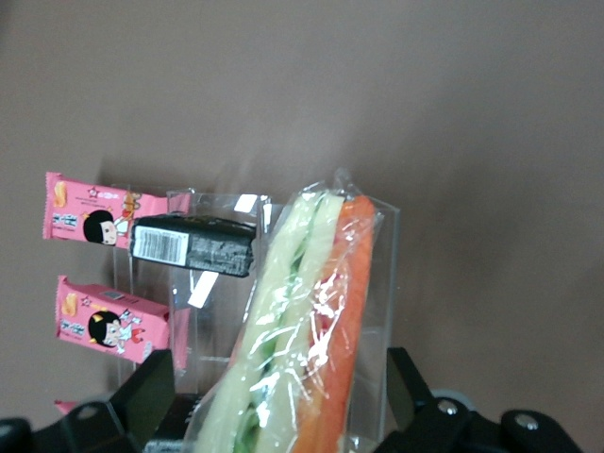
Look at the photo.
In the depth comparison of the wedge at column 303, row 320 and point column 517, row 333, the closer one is the wedge at column 303, row 320.
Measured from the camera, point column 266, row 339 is 14.3 centimeters away.
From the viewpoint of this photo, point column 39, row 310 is 39.2 centimeters away.
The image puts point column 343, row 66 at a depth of 33.2 centimeters.
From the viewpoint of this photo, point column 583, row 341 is 35.0 centimeters away.
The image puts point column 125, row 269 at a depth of 37.7 centimeters.
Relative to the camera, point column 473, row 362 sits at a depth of 36.1 centimeters.
